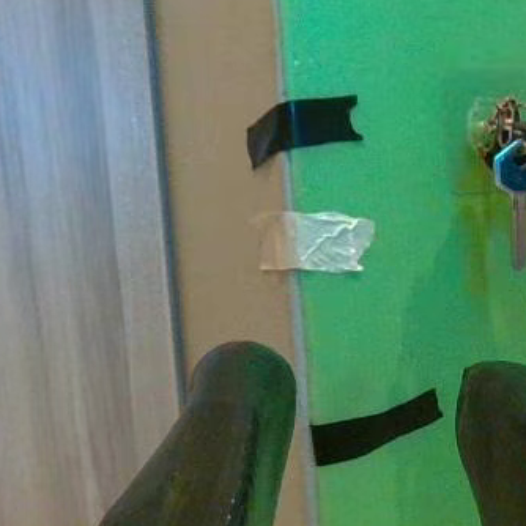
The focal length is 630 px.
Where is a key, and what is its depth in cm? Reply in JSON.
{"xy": [520, 166], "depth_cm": 22.4}
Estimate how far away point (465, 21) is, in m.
0.22
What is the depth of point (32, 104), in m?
0.31
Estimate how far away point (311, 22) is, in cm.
20.3
